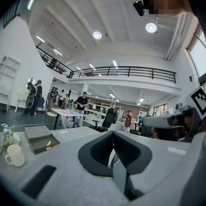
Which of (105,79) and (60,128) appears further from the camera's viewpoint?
(105,79)

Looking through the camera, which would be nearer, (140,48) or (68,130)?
(68,130)

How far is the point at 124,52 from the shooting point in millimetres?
3667

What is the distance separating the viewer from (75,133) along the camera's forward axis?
0.73 m

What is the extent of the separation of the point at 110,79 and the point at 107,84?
342 millimetres

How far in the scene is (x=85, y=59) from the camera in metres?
5.55

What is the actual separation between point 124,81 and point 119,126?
2.30 meters

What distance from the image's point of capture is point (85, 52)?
5.28 m

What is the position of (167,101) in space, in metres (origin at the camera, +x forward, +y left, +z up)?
(2.576, -4.069, 0.067)

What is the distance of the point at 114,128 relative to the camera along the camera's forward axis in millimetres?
1552

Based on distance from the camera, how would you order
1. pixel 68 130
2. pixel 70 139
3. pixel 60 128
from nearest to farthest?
pixel 70 139 < pixel 68 130 < pixel 60 128

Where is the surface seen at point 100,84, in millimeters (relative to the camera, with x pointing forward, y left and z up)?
(3569, 148, 1123)

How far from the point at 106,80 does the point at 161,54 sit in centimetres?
451.1

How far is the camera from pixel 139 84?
2513 millimetres

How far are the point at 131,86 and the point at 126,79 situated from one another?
464 millimetres

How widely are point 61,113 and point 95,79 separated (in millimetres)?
2936

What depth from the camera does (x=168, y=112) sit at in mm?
2046

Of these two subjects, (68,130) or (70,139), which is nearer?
(70,139)

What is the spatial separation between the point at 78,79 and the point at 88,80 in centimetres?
109.6

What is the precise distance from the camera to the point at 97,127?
5.785 feet

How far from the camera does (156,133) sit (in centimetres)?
12.6

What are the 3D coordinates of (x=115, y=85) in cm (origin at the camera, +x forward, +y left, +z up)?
(308.8, -65.9, 95.8)

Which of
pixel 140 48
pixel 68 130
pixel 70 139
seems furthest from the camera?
pixel 140 48
